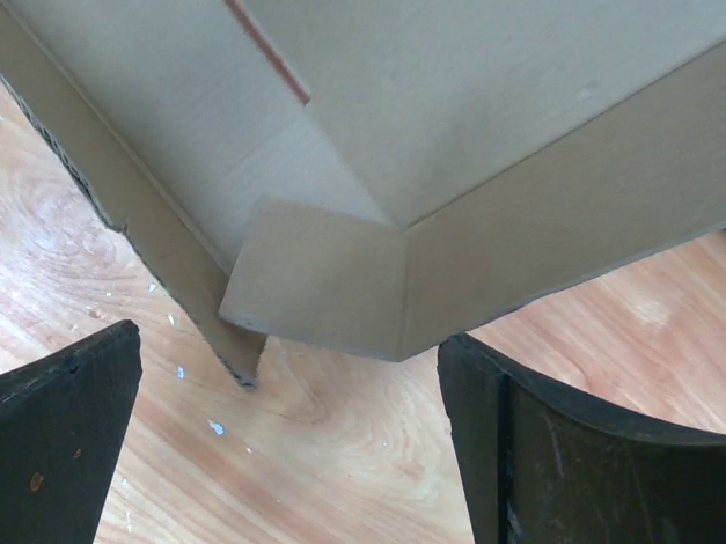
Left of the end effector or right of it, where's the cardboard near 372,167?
Confirmed: right.

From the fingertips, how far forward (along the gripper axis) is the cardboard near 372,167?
Estimated 0.067 m.

